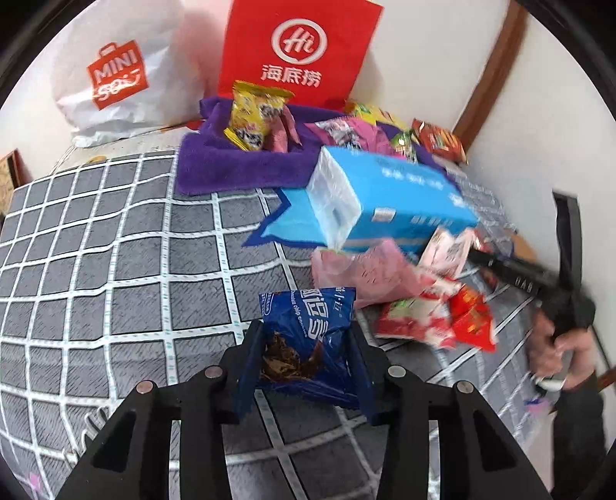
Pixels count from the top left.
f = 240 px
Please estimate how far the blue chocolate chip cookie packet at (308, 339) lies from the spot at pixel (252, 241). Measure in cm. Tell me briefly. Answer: My estimate is 9.7 cm.
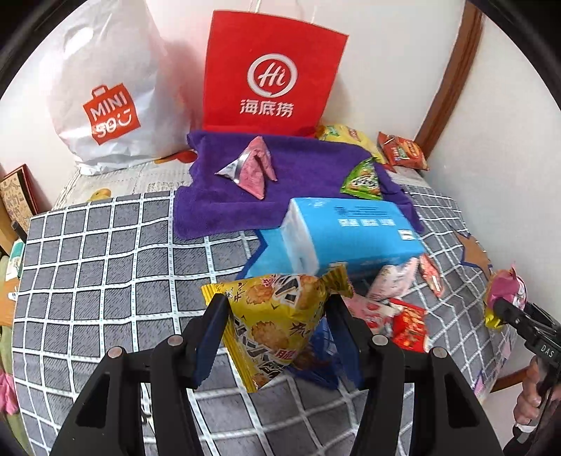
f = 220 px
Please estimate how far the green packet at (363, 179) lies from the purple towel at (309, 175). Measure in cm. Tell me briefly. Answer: My estimate is 9.4 cm.
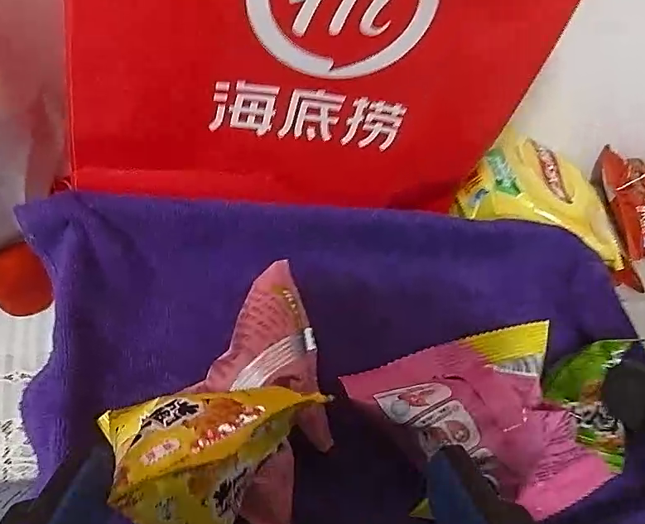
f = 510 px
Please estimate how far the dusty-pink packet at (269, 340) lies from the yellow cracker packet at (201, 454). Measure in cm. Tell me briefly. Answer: My estimate is 6.8 cm.
